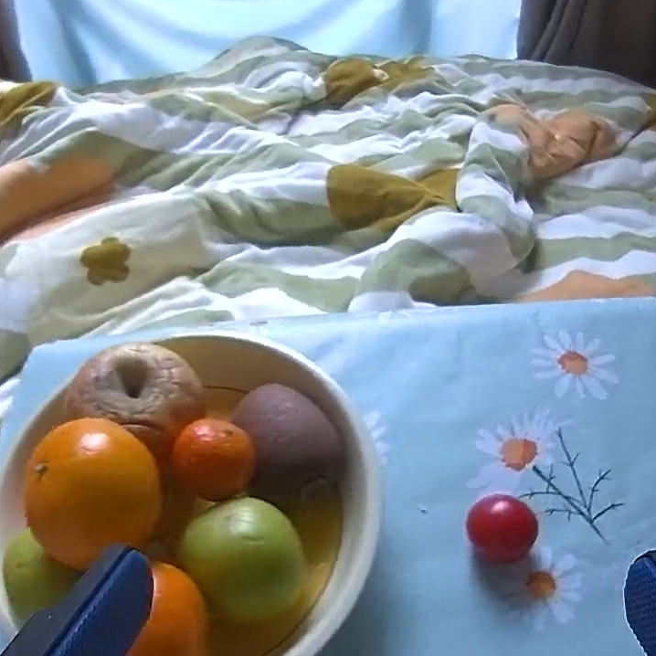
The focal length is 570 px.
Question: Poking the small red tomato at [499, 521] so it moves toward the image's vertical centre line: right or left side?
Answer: right

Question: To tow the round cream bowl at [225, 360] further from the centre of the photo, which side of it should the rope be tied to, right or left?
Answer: left

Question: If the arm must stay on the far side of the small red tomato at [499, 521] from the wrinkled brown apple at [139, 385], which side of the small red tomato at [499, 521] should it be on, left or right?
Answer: right

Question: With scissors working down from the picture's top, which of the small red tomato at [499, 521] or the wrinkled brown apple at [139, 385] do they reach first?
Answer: the wrinkled brown apple

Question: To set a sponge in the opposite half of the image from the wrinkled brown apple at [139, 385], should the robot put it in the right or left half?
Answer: right

